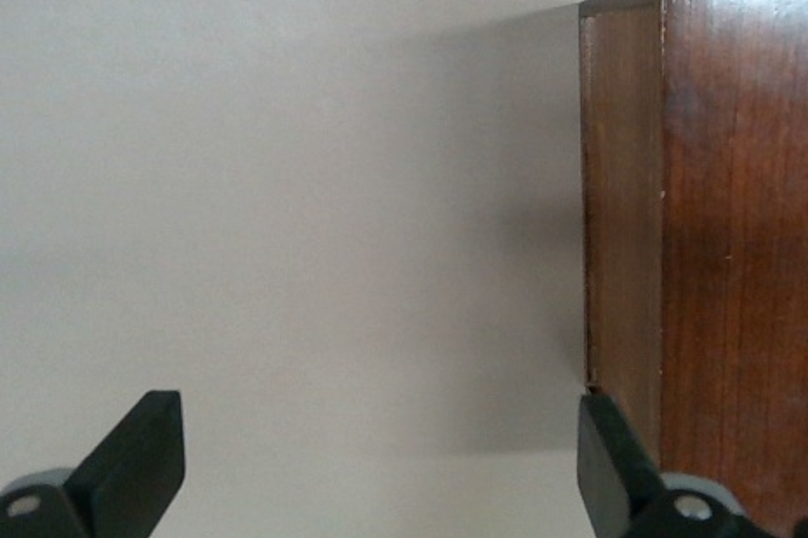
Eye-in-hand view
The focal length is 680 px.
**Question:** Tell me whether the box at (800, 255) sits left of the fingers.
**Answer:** Nope.

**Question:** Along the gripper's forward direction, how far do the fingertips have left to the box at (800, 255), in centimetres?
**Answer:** Around 20.6cm.

